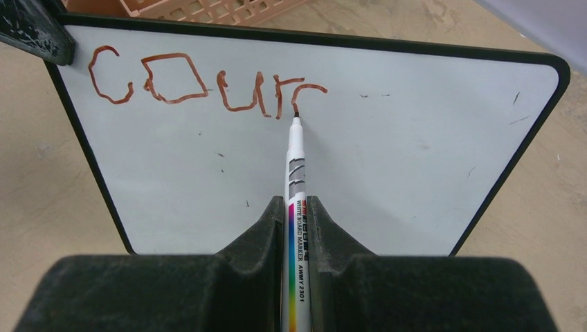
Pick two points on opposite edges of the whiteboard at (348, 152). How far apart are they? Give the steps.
Physical size: about 29.5 cm
Opposite edges: (76, 131), (512, 166)
Size in pixels = sqrt((512 - 76)^2 + (166 - 131)^2) = 437 px
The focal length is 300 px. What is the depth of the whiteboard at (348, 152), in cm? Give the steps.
Distance from the camera = focal length * physical size / size in pixels = 300 * 29.5 / 437 = 20.3 cm
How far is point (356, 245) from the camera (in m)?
0.09
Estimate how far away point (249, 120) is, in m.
0.19
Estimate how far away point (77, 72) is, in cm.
16.8
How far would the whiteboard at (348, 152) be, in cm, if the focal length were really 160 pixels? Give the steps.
Distance from the camera = focal length * physical size / size in pixels = 160 * 29.5 / 437 = 10.8 cm
